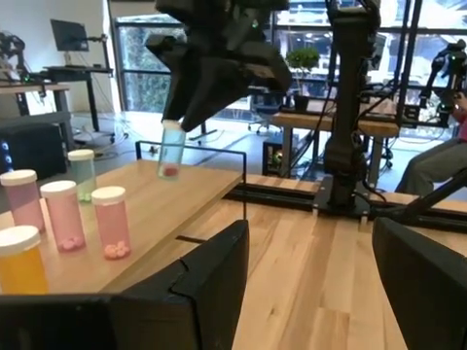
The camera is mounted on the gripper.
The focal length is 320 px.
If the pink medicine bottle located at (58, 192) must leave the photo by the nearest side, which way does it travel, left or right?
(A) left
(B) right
(A)
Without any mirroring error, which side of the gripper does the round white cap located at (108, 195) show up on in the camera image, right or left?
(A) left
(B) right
(A)
